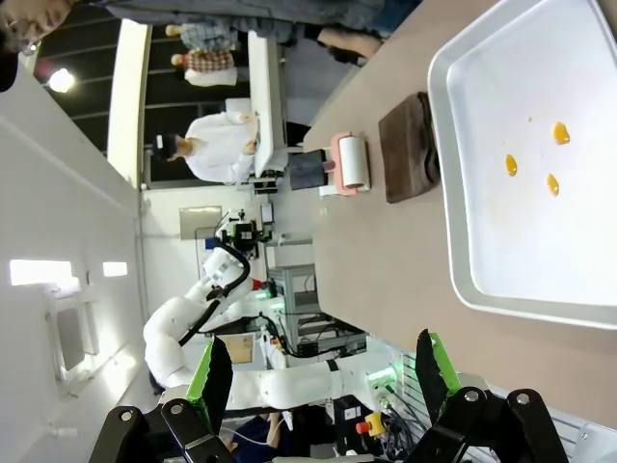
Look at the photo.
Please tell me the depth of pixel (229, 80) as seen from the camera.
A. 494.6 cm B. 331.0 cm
A
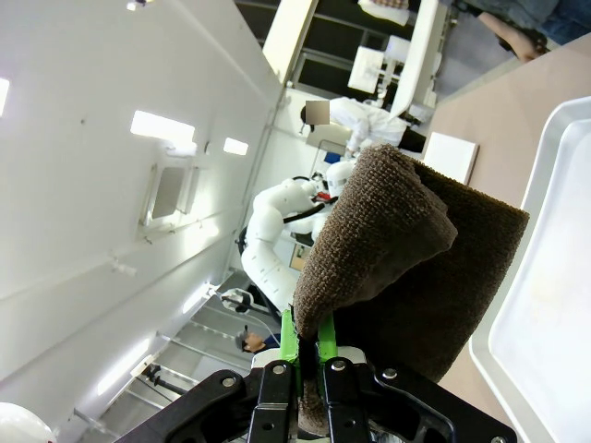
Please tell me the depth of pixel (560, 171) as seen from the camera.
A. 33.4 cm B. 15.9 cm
A
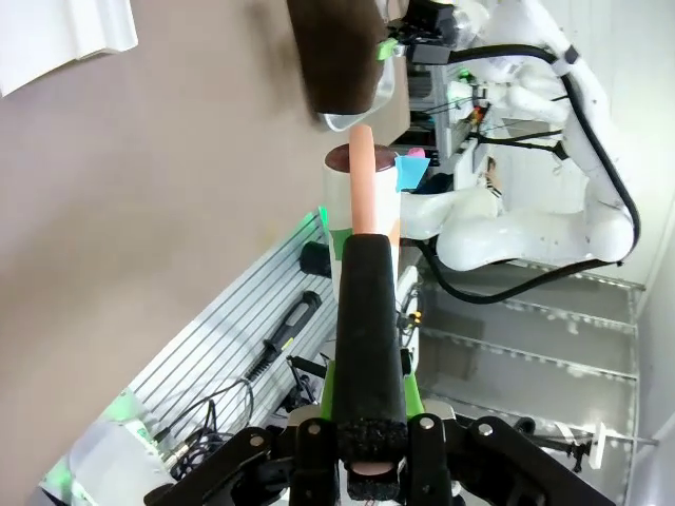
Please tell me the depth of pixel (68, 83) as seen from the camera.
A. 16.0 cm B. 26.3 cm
B
